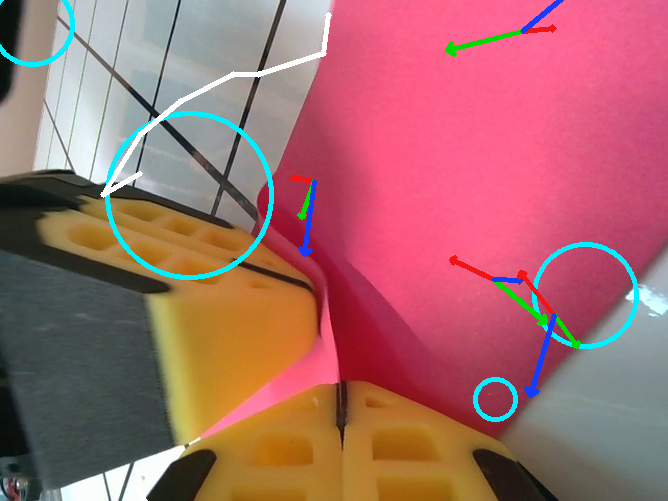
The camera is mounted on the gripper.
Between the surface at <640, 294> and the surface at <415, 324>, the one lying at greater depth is the surface at <415, 324>.
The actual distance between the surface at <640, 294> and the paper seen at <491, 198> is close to 3 cm.
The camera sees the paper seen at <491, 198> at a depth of 8 cm.
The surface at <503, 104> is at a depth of 8 cm.
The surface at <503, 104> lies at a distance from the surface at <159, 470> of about 20 cm.
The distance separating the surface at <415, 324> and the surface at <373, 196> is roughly 3 cm.
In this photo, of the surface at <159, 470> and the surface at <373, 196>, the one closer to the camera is the surface at <373, 196>.
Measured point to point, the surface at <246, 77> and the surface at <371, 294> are 10 cm apart.
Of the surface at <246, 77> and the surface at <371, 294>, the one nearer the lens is the surface at <371, 294>.
